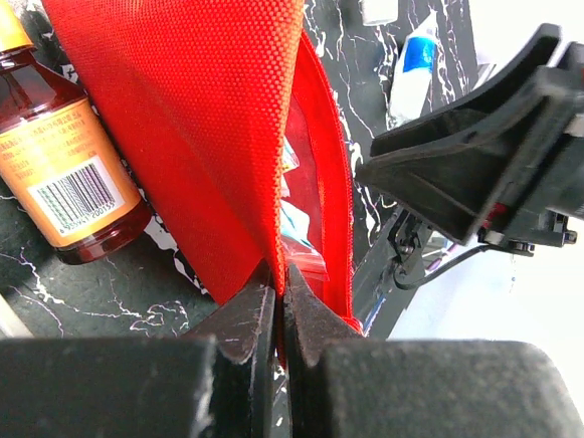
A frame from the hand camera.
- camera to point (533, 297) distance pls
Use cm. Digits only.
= 99.6
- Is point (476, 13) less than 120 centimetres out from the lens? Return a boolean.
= True
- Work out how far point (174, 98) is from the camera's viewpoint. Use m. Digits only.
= 0.118
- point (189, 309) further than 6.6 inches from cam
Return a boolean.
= True
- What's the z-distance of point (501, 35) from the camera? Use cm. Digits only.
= 59.2
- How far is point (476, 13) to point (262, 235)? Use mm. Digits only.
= 601
